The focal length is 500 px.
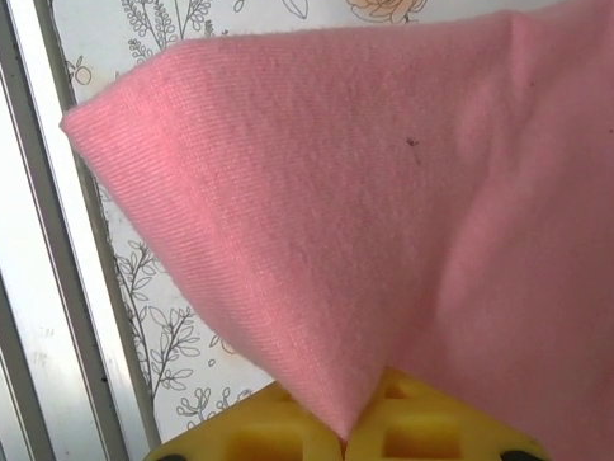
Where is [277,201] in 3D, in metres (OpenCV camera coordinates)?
(-0.004, -0.004, 0.073)

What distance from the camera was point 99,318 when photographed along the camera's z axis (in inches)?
7.49

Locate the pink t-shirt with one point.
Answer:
(459,194)

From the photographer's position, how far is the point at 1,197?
0.601ft

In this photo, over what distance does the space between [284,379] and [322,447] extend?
0.039 ft

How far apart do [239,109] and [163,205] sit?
0.67 inches

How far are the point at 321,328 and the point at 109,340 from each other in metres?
0.143

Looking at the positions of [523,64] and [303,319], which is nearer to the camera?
[303,319]

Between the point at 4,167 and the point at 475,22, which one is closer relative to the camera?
the point at 475,22

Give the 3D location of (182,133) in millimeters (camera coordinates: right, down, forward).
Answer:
(-17, -13, 66)

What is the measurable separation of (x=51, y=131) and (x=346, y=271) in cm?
14.2

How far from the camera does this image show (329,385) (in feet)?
0.243

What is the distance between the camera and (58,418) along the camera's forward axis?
0.201 m

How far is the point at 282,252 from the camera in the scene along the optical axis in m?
0.072

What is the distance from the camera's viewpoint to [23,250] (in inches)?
7.37

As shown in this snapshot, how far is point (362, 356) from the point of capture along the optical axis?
79 millimetres

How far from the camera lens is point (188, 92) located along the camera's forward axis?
0.066 m

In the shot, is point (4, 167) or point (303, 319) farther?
point (4, 167)
